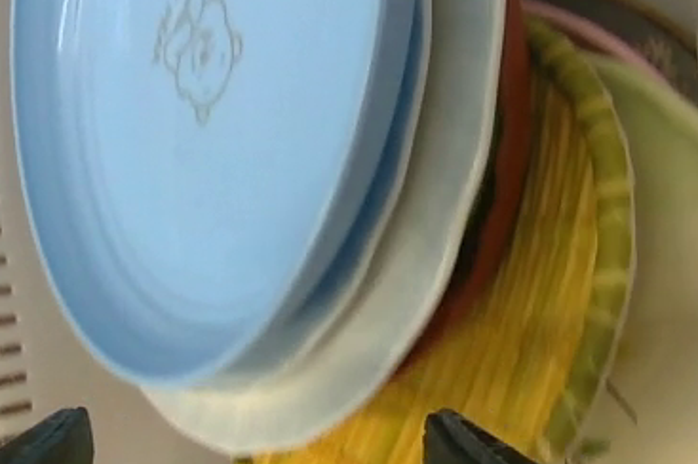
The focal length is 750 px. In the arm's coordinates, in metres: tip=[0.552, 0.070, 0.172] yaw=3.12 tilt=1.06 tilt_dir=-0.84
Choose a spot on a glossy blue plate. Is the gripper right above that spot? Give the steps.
Glossy blue plate: pixel (208, 113)
Spot straight below the gripper: (374, 393)
Offset right in the picture ≈ -0.070 m
Offset up in the picture ≈ 0.067 m
Picture right, in the arm's axes = (cos(yaw), sin(yaw)) = (cos(3.12), sin(3.12)) = (-1.000, 0.022)
Picture up, in the arm's axes = (-sin(yaw), cos(yaw)) = (-0.022, -1.000)
Move = offset right × picture right + offset up × picture up = -0.070 × (-1.000, 0.022) + 0.067 × (-0.022, -1.000) = (0.069, -0.069) m
Goal = tip + move = (0.552, 0.070) + (0.069, -0.069) = (0.621, 0.001) m
Distance to move = √(0.069² + (-0.069)²) = 0.098 m
Lined up (within 0.02 m)? 0.098 ≥ 0.02, so no
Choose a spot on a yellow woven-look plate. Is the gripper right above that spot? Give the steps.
Yellow woven-look plate: pixel (531, 398)
Spot straight below the gripper: (374, 393)
Offset right in the picture ≈ 0.020 m
Offset up in the picture ≈ -0.004 m
Picture right, in the arm's axes = (cos(yaw), sin(yaw)) = (cos(3.12), sin(3.12)) = (-1.000, 0.022)
Picture up, in the arm's axes = (-sin(yaw), cos(yaw)) = (-0.022, -1.000)
Move = offset right × picture right + offset up × picture up = 0.020 × (-1.000, 0.022) + (-0.004) × (-0.022, -1.000) = (-0.020, 0.004) m
Goal = tip + move = (0.552, 0.070) + (-0.020, 0.004) = (0.532, 0.074) m
Distance to move = √((-0.020)² + 0.004²) = 0.02040 m
Lined up (within 0.02 m)? 0.02040 ≥ 0.02, so no
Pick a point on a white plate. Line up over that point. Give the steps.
White plate: pixel (445, 227)
Spot straight below the gripper: (374, 393)
Offset right in the picture ≈ 0.018 m
Offset up in the picture ≈ 0.038 m
Picture right, in the arm's axes = (cos(yaw), sin(yaw)) = (cos(3.12), sin(3.12)) = (-1.000, 0.022)
Picture up, in the arm's axes = (-sin(yaw), cos(yaw)) = (-0.022, -1.000)
Move = offset right × picture right + offset up × picture up = 0.018 × (-1.000, 0.022) + 0.038 × (-0.022, -1.000) = (-0.019, -0.038) m
Goal = tip + move = (0.552, 0.070) + (-0.019, -0.038) = (0.533, 0.032) m
Distance to move = √((-0.019)² + (-0.038)²) = 0.042 m
Lined up before the move (within 0.02 m)? 0.042 ≥ 0.02, so no
